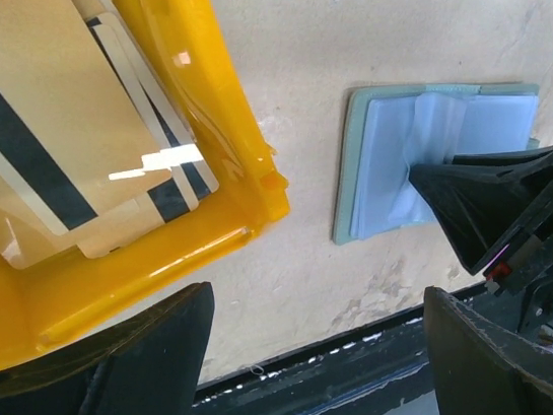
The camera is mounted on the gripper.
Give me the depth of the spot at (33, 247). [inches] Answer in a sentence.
The spot at (33, 247) is at a depth of 7.6 inches.
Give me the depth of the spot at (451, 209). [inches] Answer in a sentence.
The spot at (451, 209) is at a depth of 10.2 inches.
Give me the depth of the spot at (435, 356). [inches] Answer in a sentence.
The spot at (435, 356) is at a depth of 4.7 inches.
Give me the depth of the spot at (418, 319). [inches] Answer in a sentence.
The spot at (418, 319) is at a depth of 14.8 inches.
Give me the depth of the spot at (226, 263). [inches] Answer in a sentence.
The spot at (226, 263) is at a depth of 10.5 inches.
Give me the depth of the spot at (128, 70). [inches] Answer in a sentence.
The spot at (128, 70) is at a depth of 7.0 inches.
